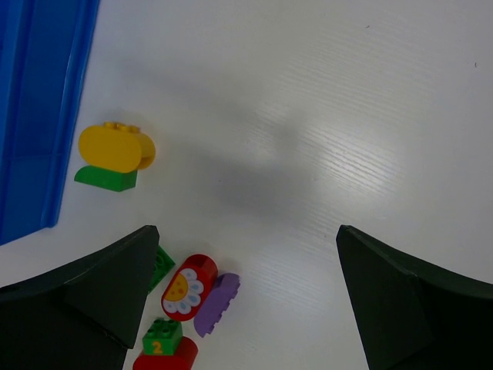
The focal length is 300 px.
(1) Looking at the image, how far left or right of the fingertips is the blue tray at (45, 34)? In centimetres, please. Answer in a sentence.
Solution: The TCP must translate sideways to align with the blue tray at (45, 34), by 16.3 cm to the left.
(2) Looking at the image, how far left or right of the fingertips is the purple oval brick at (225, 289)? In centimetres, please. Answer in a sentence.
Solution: The TCP must translate sideways to align with the purple oval brick at (225, 289), by 2.3 cm to the left.
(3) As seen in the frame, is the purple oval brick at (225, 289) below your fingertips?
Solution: Yes.
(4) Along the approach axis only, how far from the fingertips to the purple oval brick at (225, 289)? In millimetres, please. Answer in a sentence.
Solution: The purple oval brick at (225, 289) lies ahead of the gripper tips, along the gripper axis, by 37 mm.
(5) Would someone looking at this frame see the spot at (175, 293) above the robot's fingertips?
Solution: No.
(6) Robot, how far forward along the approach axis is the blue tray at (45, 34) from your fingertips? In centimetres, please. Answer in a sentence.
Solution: The along-axis distance from the fingertips to the blue tray at (45, 34) works out to 17.3 cm.
